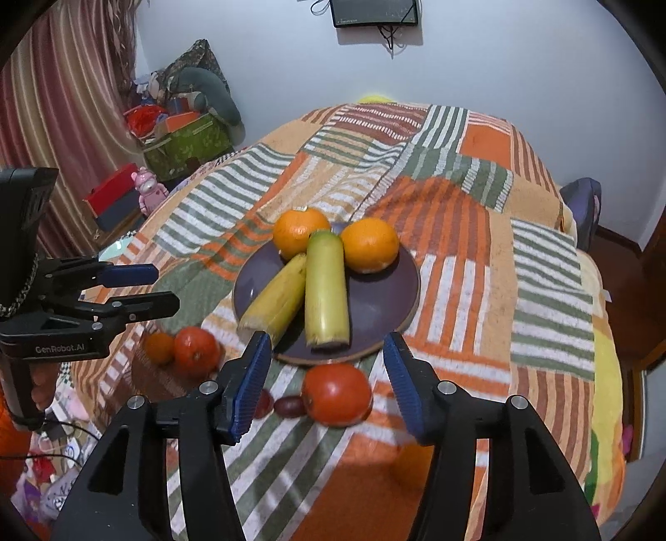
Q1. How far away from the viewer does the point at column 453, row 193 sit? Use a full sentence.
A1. The estimated depth of the point at column 453, row 193 from the camera is 35.6 centimetres.

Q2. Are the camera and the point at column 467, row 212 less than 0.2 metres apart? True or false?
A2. false

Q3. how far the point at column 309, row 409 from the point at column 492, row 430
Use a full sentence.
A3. The distance separating the point at column 309, row 409 and the point at column 492, row 430 is roughly 12.8 centimetres.

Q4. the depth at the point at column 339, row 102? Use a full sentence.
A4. From where the picture was taken, the point at column 339, row 102 is about 114.3 centimetres away.

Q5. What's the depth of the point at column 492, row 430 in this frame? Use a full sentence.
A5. The point at column 492, row 430 sits 5.9 centimetres from the camera.

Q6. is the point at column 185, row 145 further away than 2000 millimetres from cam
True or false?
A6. false

